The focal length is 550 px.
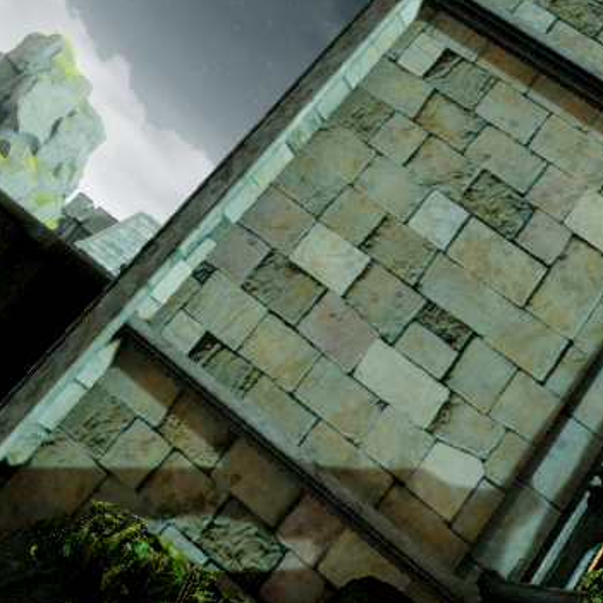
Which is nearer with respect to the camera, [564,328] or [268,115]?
[564,328]

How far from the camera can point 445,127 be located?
5.24 meters

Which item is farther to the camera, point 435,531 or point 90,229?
point 90,229

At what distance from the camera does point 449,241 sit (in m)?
4.95

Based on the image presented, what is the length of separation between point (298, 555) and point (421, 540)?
97 cm

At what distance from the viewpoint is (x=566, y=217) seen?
16.6ft

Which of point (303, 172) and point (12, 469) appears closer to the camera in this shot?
point (12, 469)

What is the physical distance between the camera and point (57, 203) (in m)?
45.6

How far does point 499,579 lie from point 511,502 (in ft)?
2.12

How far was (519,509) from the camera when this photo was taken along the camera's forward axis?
14.3 ft

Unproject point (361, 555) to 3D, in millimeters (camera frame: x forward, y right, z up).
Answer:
(4282, 458, -1958)

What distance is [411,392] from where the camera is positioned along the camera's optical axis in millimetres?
4610

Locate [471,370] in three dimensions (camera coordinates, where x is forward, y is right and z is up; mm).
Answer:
(4674, 1423, -573)

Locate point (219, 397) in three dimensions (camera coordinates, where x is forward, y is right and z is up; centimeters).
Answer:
(440, -67, -77)

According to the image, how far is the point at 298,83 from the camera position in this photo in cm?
546

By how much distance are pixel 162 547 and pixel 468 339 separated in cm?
294

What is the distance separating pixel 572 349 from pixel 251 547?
3114 mm

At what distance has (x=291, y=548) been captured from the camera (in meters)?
4.27

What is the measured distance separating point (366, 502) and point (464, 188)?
2900mm

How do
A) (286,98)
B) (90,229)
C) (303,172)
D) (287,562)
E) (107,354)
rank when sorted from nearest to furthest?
1. (287,562)
2. (107,354)
3. (303,172)
4. (286,98)
5. (90,229)

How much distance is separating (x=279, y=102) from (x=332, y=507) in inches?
148

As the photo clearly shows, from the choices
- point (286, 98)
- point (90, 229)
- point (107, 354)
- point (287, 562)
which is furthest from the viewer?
point (90, 229)

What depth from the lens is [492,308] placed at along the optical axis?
15.8 feet
